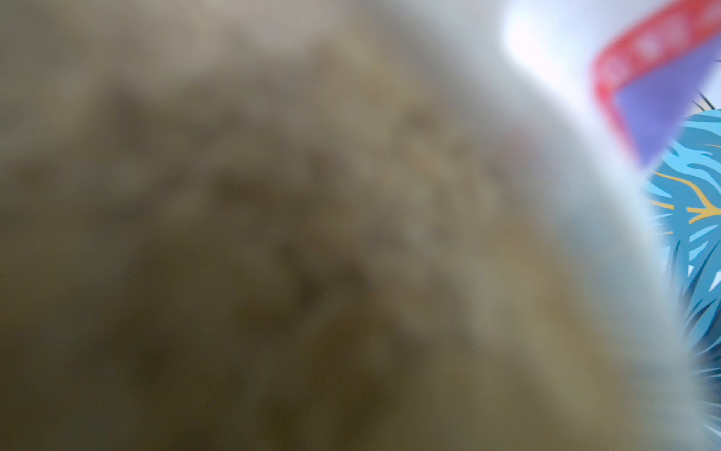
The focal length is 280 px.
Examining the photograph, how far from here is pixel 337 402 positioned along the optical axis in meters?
0.064

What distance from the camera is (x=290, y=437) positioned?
56 millimetres

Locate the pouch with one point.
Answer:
(293, 233)

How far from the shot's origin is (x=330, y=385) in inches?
2.57

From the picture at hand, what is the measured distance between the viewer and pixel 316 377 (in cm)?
6.1
